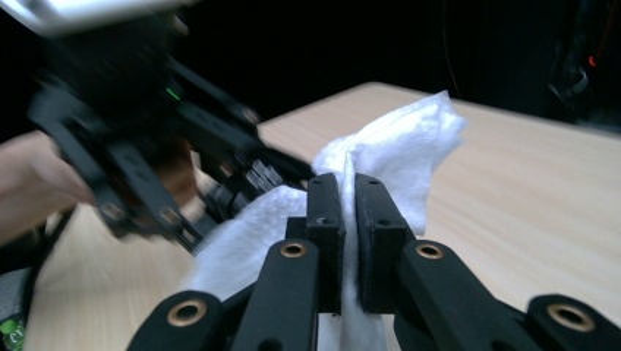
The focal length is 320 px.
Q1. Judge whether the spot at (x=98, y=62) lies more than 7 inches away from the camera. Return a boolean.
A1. false

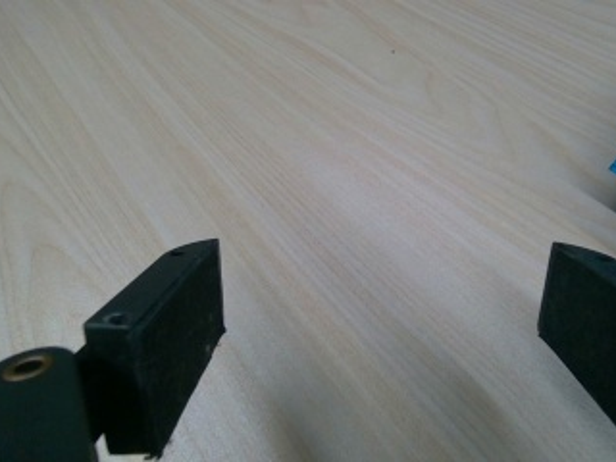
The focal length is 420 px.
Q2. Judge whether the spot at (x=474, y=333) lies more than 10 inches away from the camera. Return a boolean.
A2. false

